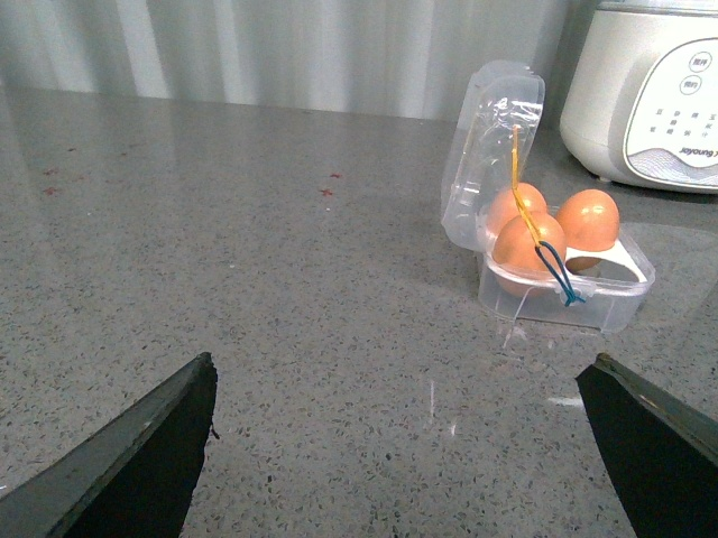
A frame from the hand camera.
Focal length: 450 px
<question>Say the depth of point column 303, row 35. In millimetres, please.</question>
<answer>692 millimetres</answer>
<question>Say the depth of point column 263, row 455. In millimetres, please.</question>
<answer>192 millimetres</answer>
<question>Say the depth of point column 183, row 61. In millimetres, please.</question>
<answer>727 millimetres</answer>
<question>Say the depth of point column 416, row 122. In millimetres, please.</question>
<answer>713 millimetres</answer>
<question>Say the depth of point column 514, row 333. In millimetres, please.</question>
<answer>270 millimetres</answer>
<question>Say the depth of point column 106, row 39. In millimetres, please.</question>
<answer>721 millimetres</answer>
